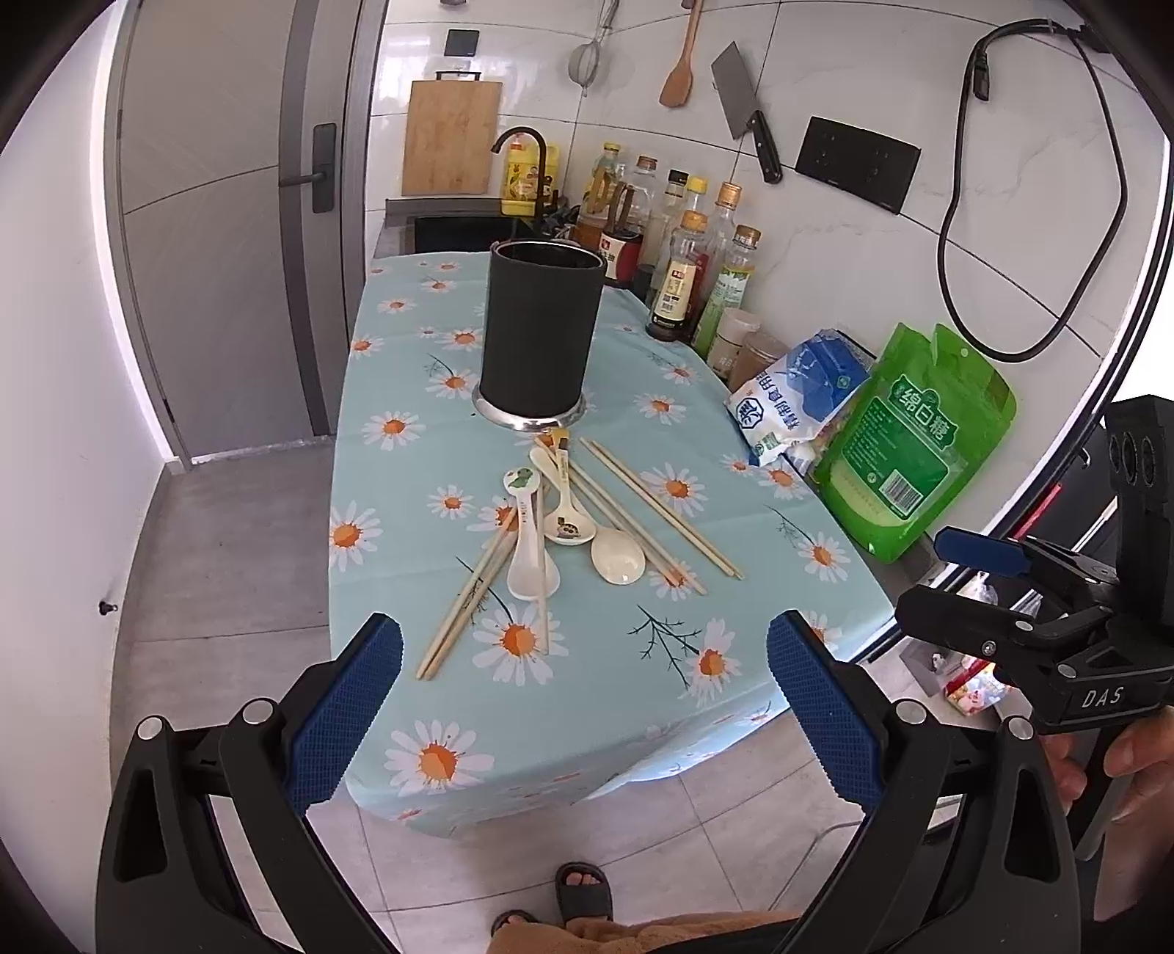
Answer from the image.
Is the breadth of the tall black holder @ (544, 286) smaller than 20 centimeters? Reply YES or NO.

YES

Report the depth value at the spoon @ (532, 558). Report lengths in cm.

It's 33.4 centimeters away.

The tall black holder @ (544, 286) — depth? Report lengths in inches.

13.6 inches.

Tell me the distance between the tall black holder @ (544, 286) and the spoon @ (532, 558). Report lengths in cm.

I'd say 21.9 centimeters.

